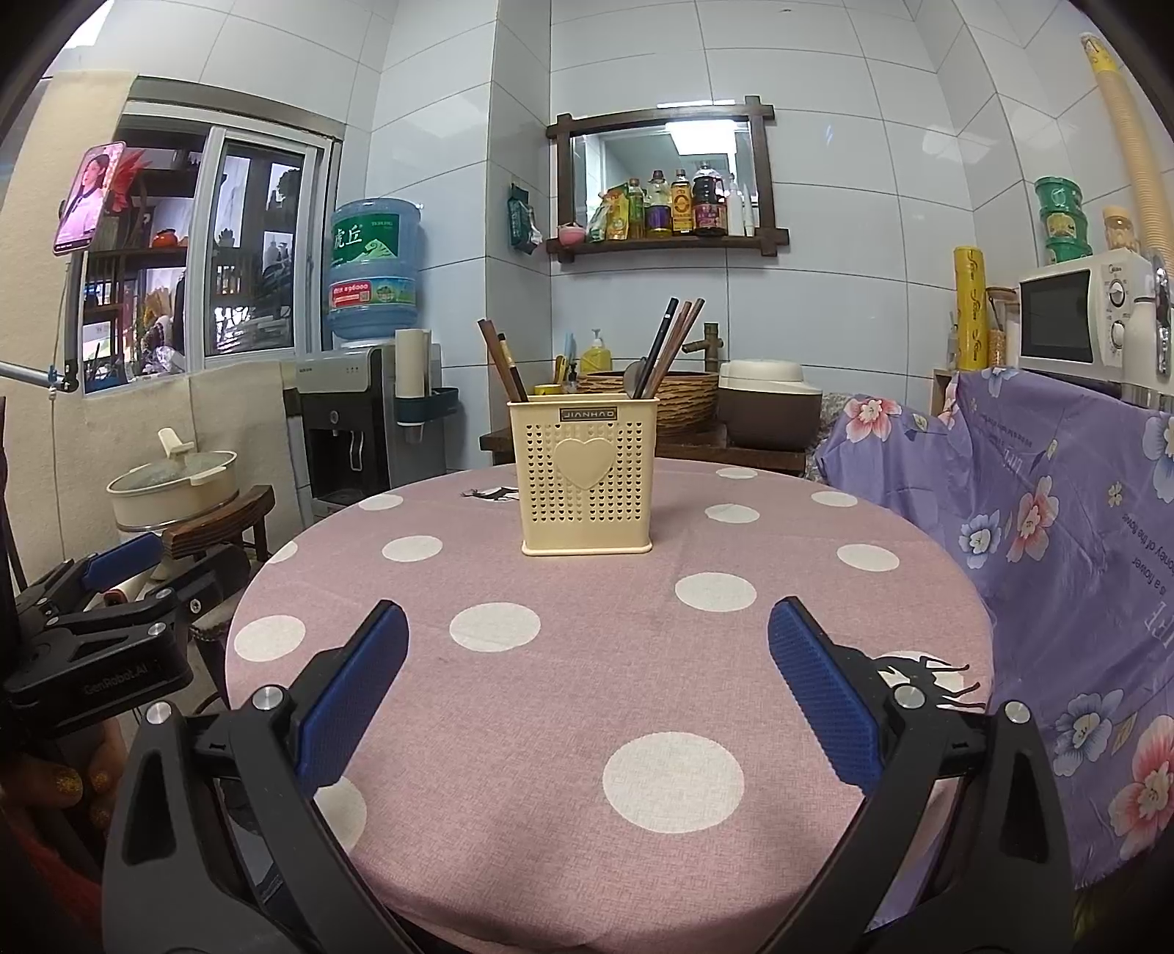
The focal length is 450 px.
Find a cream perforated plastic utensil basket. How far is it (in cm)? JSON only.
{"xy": [580, 448], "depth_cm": 42.6}
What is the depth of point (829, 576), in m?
0.380
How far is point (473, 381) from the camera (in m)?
1.196
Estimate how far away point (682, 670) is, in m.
0.275
